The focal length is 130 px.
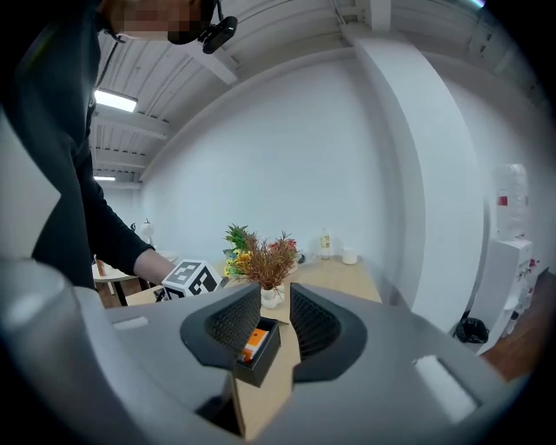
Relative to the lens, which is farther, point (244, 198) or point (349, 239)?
point (244, 198)

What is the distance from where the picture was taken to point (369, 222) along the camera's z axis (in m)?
0.806

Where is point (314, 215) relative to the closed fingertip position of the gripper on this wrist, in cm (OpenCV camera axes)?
(27.0, -8.2, 84.2)

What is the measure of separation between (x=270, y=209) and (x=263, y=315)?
31.82 inches

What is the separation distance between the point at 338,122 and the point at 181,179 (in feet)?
6.712

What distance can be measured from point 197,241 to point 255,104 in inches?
67.69

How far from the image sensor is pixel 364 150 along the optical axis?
2.567 feet

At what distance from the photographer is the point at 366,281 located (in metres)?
0.500

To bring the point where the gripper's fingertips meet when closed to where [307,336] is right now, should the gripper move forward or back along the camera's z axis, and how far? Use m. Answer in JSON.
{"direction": "back", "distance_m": 0.031}

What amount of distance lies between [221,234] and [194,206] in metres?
0.601

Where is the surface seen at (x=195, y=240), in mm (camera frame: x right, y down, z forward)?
(-1096, 270, 1549)

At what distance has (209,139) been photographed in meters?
1.337

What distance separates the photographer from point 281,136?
1004 millimetres

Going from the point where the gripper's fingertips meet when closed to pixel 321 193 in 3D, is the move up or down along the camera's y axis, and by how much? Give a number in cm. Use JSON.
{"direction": "up", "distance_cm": 24.6}

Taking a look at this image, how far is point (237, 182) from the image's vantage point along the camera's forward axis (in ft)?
3.936

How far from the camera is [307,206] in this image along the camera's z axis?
0.964 m

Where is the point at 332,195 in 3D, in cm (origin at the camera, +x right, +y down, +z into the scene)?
(38.5, -17.7, 89.2)

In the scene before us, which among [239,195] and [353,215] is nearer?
[353,215]

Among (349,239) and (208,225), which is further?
(208,225)

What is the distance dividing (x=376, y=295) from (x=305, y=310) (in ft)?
1.691

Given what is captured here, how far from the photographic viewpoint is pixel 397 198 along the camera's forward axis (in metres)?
0.722

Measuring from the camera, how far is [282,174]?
1020 millimetres

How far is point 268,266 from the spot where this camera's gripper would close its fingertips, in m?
0.318

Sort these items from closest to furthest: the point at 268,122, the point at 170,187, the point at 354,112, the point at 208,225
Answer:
the point at 354,112 → the point at 268,122 → the point at 208,225 → the point at 170,187

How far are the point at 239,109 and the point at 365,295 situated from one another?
183.3cm

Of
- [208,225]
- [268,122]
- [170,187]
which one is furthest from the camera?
[170,187]

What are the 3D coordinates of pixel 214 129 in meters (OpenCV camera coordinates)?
(-0.773, -1.093, 1.304)
